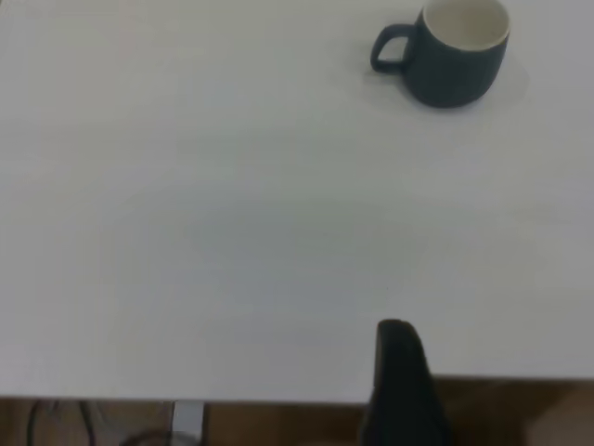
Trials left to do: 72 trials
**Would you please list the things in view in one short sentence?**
There is a dark mug with a pale inside on a white table, a dark gripper finger at the bottom edge, and some dark cables below the table.

**How much greater is the camera distance to the grey cup at (x=457, y=51) than to the point at (x=397, y=432)?**
~0.411 meters

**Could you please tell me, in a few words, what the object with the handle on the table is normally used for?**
Holding drinks

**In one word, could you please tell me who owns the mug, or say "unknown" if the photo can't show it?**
Unknown

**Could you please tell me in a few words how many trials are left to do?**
72 trials

